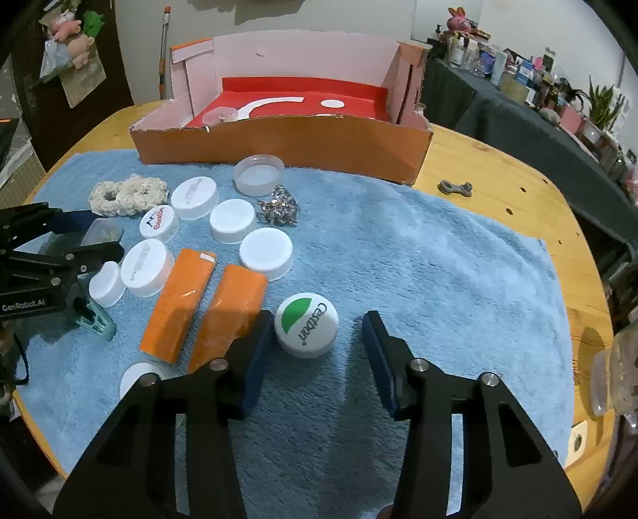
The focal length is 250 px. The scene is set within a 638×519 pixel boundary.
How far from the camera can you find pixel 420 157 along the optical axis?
16.7cm

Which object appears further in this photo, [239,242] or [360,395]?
[239,242]

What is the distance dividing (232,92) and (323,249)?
31.7cm

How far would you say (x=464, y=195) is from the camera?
0.646ft

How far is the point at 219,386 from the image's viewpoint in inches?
2.63

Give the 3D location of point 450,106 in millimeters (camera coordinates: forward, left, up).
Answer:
(490, -351, 392)

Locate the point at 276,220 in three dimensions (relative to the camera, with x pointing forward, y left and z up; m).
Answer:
(0.157, 0.026, 0.023)

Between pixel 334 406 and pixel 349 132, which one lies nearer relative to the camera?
pixel 334 406

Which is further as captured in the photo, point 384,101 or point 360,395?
point 384,101

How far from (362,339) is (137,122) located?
10.53 inches

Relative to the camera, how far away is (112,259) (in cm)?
13.3

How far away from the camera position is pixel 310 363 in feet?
0.36

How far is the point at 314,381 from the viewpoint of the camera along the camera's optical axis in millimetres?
106

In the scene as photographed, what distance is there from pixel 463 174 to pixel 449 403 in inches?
9.51

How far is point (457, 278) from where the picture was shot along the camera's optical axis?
0.454ft

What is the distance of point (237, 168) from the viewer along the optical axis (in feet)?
0.57

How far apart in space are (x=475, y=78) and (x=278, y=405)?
948 millimetres

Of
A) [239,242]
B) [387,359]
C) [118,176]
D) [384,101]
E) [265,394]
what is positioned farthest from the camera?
[384,101]

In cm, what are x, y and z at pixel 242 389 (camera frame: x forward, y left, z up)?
(6.7, 2.3, -4.2)

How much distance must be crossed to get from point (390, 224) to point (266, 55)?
301mm

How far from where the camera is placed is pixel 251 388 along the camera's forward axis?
0.07 m

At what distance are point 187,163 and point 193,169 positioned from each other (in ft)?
0.05

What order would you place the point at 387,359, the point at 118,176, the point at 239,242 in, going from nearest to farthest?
the point at 387,359 → the point at 239,242 → the point at 118,176
